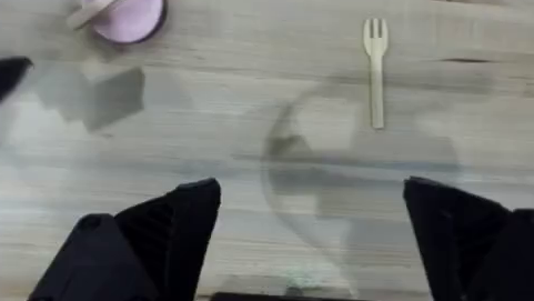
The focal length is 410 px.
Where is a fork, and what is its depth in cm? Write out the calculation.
Location: (376, 69)
Edge pixels: (376, 18), (376, 128)
Size in pixels = 128 − 18 = 110 px
Actual size ≈ 11.3 cm
Depth = focal length × actual size ÷ size in pixels = 410 × 11.3 ÷ 110 = 42.1 cm
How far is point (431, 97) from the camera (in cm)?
43.4
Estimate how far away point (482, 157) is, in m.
0.445
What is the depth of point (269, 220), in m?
0.450
